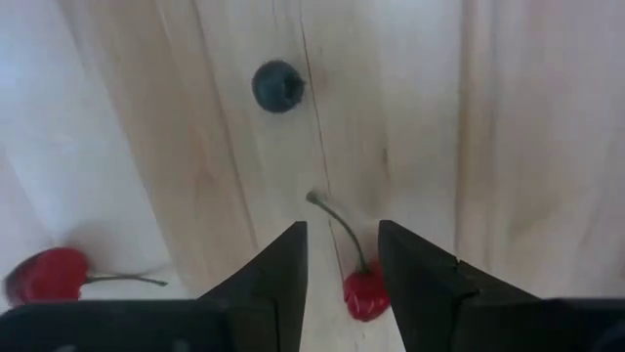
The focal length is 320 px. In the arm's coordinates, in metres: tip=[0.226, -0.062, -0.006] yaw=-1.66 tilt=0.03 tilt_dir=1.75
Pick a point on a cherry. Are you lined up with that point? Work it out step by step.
Cherry: at (364, 291)
Spot straight below the gripper: (342, 217)
Error right in the picture ≈ 0.008 m
Error up in the picture ≈ -0.025 m
Picture right, in the arm's axes = (cos(yaw), sin(yaw)) = (cos(-1.66), sin(-1.66)) = (-0.089, -0.996)
Picture up, in the arm's axes = (-sin(yaw), cos(yaw)) = (0.996, -0.089)
Move = error right × picture right + error up × picture up = 0.008 × (-0.089, -0.996) + (-0.025) × (0.996, -0.089) = (-0.026, -0.006) m
Target = tip + move = (0.226, -0.062) + (-0.026, -0.006) = (0.200, -0.068) m
Distance to move = √((-0.026)² + (-0.006)²) = 0.027 m
Lined up (within 0.02 m)? 0.027 ≥ 0.02, so no
